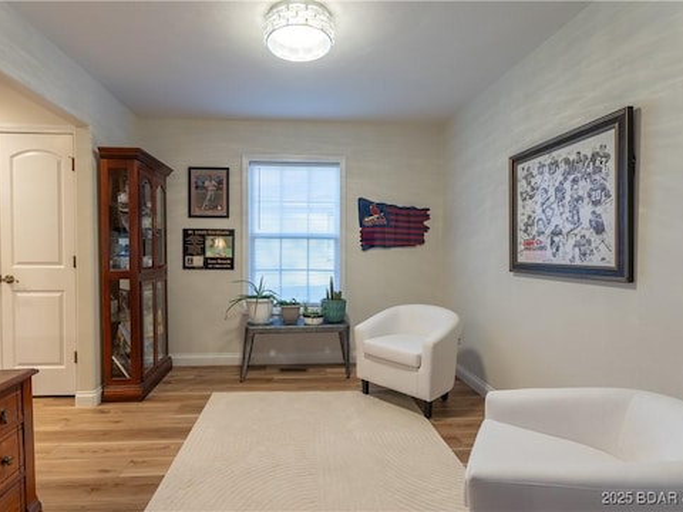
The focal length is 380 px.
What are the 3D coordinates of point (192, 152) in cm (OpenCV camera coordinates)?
(-150, -103, 369)

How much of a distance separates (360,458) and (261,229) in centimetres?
241

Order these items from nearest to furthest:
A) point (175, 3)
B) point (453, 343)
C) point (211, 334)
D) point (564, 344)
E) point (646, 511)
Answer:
point (646, 511), point (175, 3), point (564, 344), point (453, 343), point (211, 334)

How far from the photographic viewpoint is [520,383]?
2723 mm

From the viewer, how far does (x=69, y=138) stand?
107 inches

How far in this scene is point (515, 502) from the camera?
107cm

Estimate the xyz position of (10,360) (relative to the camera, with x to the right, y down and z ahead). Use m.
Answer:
(-2.59, 0.82, 2.78)

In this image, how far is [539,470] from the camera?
109 cm

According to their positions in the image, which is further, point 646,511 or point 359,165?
point 359,165

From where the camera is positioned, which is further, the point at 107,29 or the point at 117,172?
the point at 117,172

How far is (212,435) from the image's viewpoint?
235 cm

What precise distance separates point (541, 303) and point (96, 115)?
345cm

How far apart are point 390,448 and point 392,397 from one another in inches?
30.8

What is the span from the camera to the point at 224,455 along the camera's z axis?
2125mm

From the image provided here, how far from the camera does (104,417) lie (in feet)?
8.51

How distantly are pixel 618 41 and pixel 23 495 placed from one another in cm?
337

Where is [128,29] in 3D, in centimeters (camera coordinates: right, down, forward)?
(-123, -131, 210)

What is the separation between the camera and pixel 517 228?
8.92 feet

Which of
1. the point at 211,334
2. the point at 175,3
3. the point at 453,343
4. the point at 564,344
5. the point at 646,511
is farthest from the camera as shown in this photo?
the point at 211,334

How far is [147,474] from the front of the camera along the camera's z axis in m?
1.96

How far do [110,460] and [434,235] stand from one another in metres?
3.33

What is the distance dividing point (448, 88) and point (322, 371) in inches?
108

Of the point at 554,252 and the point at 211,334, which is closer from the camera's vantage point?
the point at 554,252
